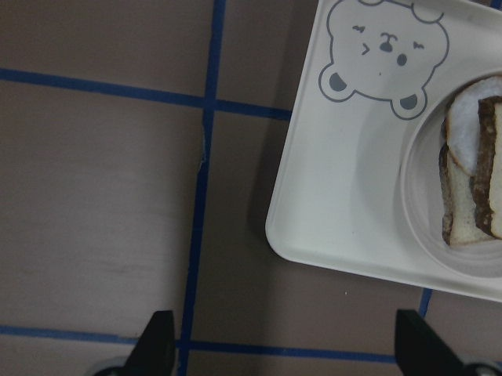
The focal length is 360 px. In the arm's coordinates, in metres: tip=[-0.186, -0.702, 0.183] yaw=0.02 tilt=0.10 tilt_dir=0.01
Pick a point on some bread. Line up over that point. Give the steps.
Bread: at (487, 187)
Spot straight below the gripper: (247, 227)
Offset right in the picture ≈ 0.202 m
Offset up in the picture ≈ 0.038 m
Picture right, in the arm's axes = (cos(yaw), sin(yaw)) = (cos(0.02), sin(0.02)) = (1.000, 0.020)
Picture up, in the arm's axes = (-sin(yaw), cos(yaw)) = (-0.020, 1.000)
Move = offset right · picture right + offset up · picture up = 0.202 · (1.000, 0.020) + 0.038 · (-0.020, 1.000) = (0.201, 0.042) m
Goal = tip + move = (-0.186, -0.702) + (0.201, 0.042) = (0.015, -0.660) m
Distance to move = √(0.201² + 0.042²) = 0.205 m
Already lined up (within 0.02 m)? 0.205 ≥ 0.02, so no
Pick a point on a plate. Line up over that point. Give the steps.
Plate: at (476, 260)
Spot straight below the gripper: (247, 227)
Offset right in the picture ≈ 0.237 m
Offset up in the picture ≈ -0.045 m
Picture right, in the arm's axes = (cos(yaw), sin(yaw)) = (cos(0.02), sin(0.02)) = (1.000, 0.020)
Picture up, in the arm's axes = (-sin(yaw), cos(yaw)) = (-0.020, 1.000)
Move = offset right · picture right + offset up · picture up = 0.237 · (1.000, 0.020) + (-0.045) · (-0.020, 1.000) = (0.238, -0.040) m
Goal = tip + move = (-0.186, -0.702) + (0.238, -0.040) = (0.052, -0.742) m
Distance to move = √(0.238² + (-0.040)²) = 0.241 m
Already lined up (within 0.02 m)? 0.241 ≥ 0.02, so no
